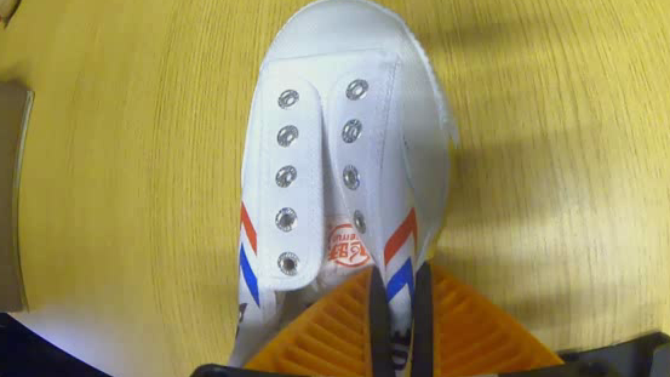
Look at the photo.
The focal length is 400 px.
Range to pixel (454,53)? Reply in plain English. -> The distance between the lens and pixel (454,53) is 18.0 centimeters.
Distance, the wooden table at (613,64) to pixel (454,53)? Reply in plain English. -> The actual distance between the wooden table at (613,64) and pixel (454,53) is close to 8.3 centimeters.
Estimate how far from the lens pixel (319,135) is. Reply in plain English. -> From where the picture was taken, pixel (319,135) is about 14.3 centimeters away.
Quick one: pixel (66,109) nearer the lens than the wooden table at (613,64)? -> No
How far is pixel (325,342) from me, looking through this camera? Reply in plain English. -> Measured from the camera, pixel (325,342) is 10.6 centimeters away.
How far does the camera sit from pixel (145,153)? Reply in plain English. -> The range from the camera to pixel (145,153) is 24.4 centimeters.
